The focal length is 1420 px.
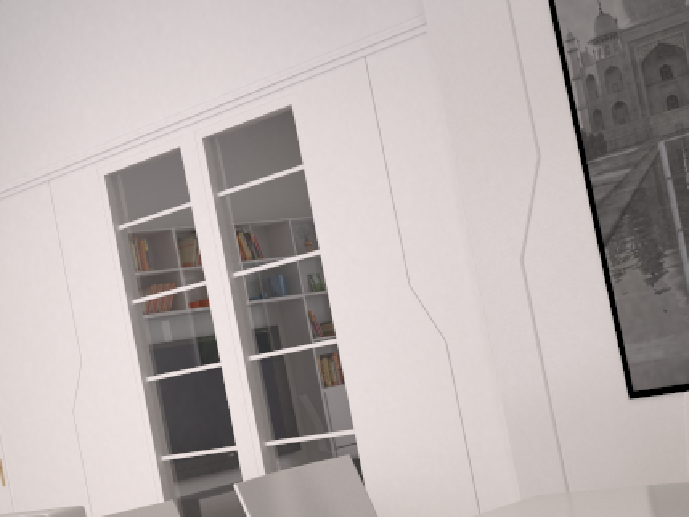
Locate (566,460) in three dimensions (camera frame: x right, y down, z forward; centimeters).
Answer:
(82, 76, 540)

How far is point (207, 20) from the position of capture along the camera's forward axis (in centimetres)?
671

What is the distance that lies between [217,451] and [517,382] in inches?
77.3

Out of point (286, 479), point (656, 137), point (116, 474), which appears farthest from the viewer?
point (116, 474)

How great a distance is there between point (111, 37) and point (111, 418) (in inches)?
77.5

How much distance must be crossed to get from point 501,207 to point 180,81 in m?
2.04

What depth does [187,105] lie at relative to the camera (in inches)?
269

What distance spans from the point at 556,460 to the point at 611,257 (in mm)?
808

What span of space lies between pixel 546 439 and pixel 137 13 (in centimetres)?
304

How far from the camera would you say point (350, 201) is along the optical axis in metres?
6.21

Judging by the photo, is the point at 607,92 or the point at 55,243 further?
the point at 55,243

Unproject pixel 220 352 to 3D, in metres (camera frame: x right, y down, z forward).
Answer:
(-0.59, 0.45, 6.81)

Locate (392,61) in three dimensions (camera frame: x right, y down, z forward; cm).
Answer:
(20, -82, 601)

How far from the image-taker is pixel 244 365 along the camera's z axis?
6.71 metres

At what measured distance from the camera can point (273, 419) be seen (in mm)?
6676

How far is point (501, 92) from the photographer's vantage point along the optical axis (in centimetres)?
548

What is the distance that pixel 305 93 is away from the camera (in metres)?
6.34

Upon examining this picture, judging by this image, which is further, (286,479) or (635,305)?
(635,305)

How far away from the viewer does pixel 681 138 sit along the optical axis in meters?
5.00

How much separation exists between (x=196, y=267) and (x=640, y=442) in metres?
2.57

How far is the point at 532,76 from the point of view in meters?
5.38

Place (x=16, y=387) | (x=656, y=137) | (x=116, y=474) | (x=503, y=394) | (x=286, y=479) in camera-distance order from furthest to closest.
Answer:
1. (x=16, y=387)
2. (x=116, y=474)
3. (x=503, y=394)
4. (x=656, y=137)
5. (x=286, y=479)
